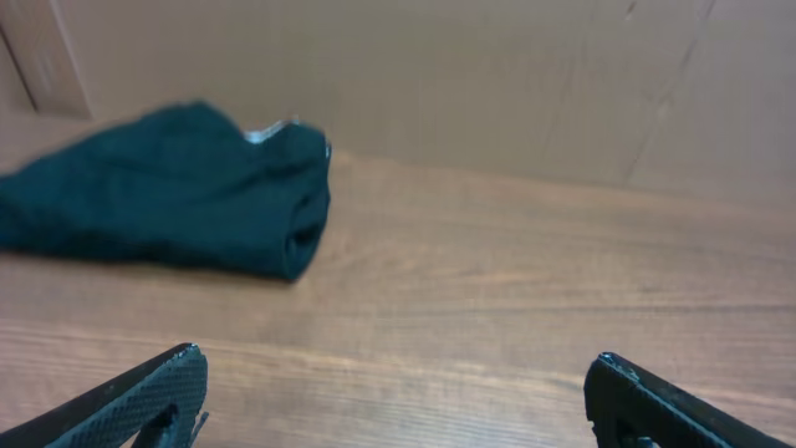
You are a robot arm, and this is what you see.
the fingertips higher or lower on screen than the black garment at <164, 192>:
lower
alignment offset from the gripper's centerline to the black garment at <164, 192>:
8.5 in left and 2.5 in down
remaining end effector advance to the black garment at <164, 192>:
10.8 in
